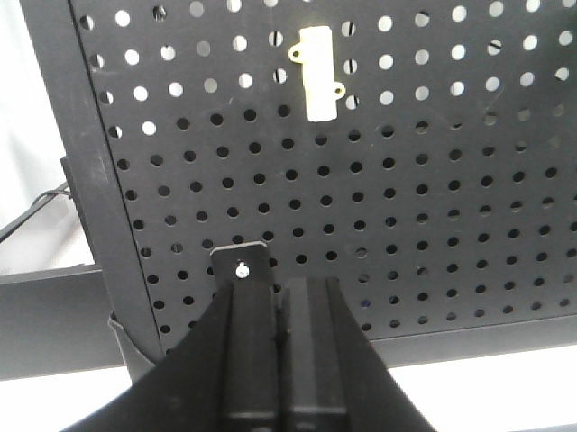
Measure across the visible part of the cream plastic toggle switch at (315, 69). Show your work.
True span ≈ 3.9 cm
Endpoints: (306, 28), (328, 121)
Span in pixels = √((328 − 306)² + (121 − 28)²) = 96 px
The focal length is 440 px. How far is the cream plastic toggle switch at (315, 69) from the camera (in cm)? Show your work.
Depth = focal length × true span / span in pixels = 440 × 3.9 / 96 = 17.9 cm
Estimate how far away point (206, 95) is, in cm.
19.8
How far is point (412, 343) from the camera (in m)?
0.251
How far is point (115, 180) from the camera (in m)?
0.211
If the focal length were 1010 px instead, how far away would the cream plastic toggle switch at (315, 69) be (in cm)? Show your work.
Depth = focal length × true span / span in pixels = 1010 × 3.9 / 96 = 41.0 cm
